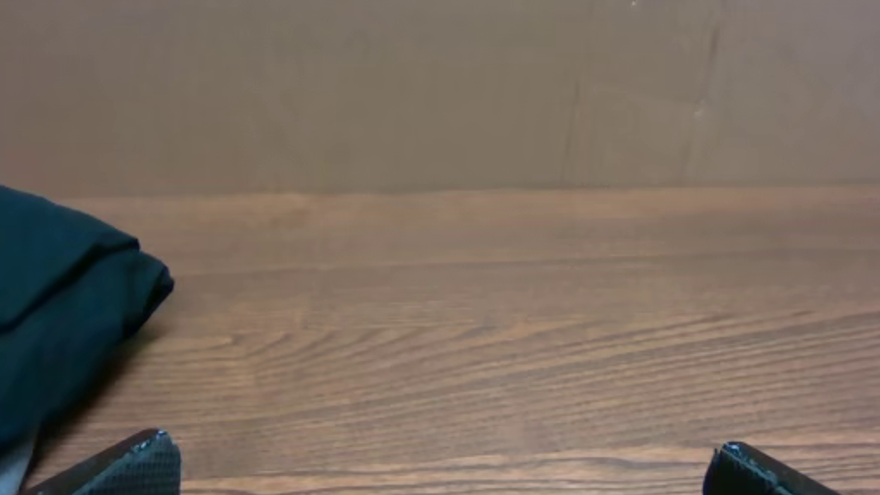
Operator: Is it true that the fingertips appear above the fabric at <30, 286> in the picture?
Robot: Nope
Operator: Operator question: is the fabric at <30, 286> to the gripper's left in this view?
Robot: Yep
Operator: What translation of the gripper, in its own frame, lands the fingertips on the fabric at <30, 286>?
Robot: Left 0.220 m, then down 0.066 m, then forward 0.185 m
